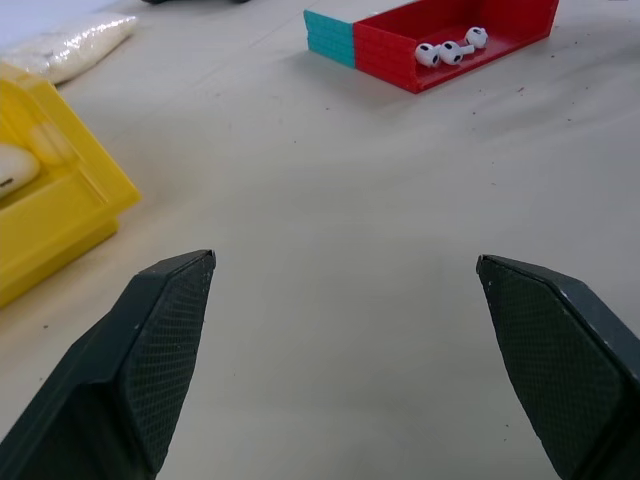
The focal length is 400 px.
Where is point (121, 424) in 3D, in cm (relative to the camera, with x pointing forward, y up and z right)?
(6.0, -2.8, -3.0)

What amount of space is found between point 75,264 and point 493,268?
0.769ft

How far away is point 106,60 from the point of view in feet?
1.648

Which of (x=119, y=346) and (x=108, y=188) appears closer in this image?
(x=119, y=346)

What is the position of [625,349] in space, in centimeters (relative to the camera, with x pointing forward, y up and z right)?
(6.0, -1.7, 4.7)

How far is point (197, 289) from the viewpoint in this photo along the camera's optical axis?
0.089 meters

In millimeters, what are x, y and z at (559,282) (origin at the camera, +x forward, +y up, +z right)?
(74, -8, 46)

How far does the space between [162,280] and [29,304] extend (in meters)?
0.197

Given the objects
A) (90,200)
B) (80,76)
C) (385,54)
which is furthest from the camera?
(80,76)

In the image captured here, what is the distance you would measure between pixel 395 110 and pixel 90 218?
0.218 meters

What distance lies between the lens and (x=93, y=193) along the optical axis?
8.61 inches

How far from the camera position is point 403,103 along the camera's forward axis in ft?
0.987

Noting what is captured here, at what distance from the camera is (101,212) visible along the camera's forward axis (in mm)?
214

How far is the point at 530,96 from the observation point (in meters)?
0.281

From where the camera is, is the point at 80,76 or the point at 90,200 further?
the point at 80,76

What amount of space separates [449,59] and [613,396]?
1.051ft

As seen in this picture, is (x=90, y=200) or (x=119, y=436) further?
(x=90, y=200)

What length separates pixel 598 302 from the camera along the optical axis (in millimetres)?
69

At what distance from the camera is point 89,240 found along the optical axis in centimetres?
22.9

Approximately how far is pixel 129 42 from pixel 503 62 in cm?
48.0

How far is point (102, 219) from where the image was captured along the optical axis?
0.709 feet

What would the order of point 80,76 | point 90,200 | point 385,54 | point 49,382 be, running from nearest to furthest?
point 49,382 → point 90,200 → point 385,54 → point 80,76
